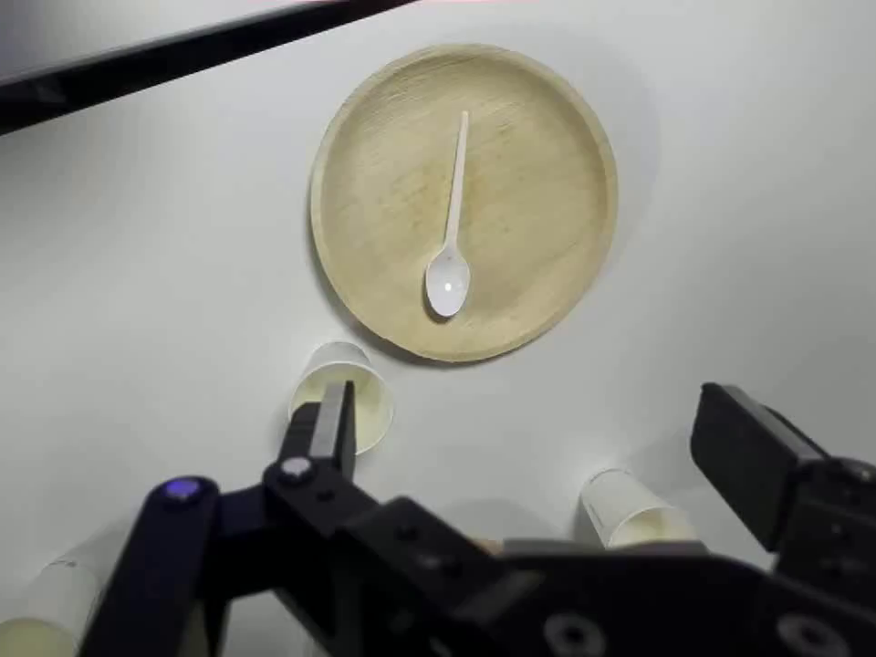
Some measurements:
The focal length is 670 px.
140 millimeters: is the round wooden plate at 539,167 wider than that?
Yep.

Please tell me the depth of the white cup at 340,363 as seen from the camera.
52.8 centimeters.

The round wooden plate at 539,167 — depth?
53.7 centimeters.

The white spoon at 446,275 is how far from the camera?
55.0 centimeters.

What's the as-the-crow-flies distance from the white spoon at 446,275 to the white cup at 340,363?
11.4 centimeters.

